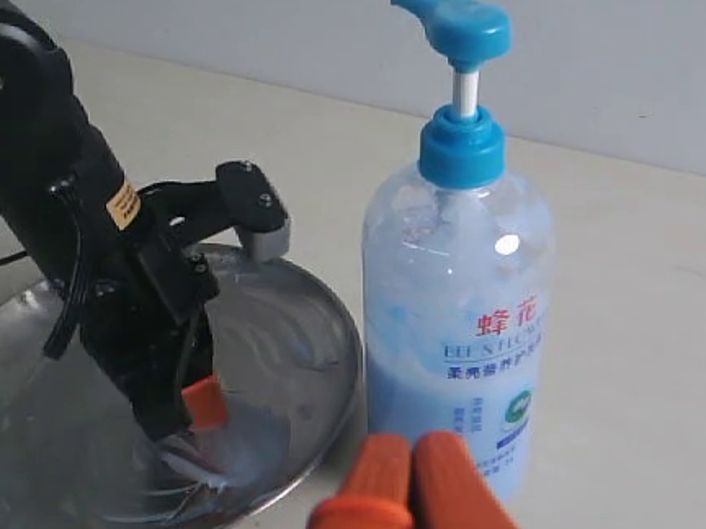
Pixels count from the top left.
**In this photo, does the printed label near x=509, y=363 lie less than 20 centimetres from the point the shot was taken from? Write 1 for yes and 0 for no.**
0

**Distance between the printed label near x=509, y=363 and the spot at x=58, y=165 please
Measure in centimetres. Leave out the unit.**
21.9

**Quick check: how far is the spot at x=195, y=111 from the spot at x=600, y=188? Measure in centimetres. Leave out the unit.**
39.4

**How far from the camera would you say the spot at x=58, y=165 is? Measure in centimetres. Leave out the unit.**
36.2

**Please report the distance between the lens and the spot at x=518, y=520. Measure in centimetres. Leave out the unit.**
43.2

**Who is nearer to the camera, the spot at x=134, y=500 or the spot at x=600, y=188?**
spot at x=134, y=500

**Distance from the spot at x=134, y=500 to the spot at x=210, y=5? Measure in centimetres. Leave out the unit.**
53.8

